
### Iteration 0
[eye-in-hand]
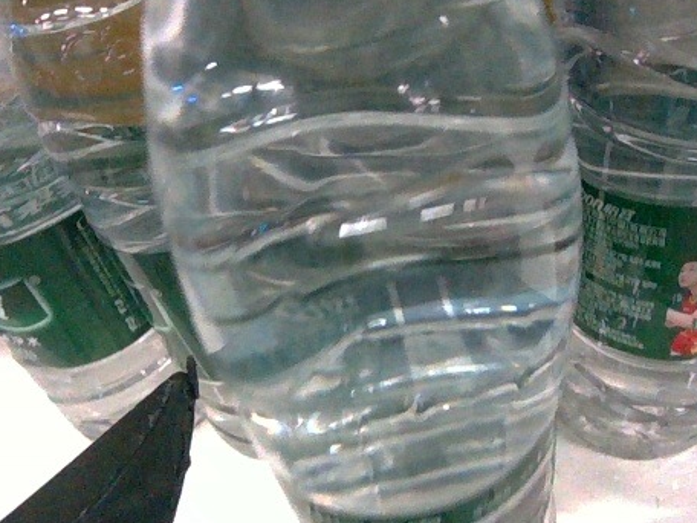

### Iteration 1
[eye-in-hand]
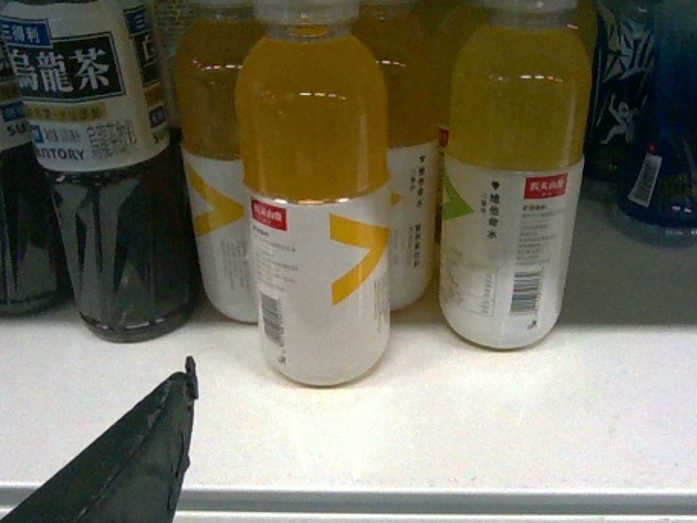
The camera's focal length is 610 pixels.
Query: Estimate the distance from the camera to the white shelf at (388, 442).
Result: 10.6 inches
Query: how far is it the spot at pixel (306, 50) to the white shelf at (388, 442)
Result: 6.5 inches
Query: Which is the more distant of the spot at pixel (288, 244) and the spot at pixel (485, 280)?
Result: the spot at pixel (485, 280)
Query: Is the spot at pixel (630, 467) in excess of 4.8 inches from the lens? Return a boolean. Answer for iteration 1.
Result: true
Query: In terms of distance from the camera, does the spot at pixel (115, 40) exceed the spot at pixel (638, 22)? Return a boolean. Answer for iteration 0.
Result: true
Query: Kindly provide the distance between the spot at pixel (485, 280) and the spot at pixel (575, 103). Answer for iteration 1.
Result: 3.6 inches
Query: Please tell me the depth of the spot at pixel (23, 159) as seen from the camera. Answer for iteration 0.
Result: 6.6 inches
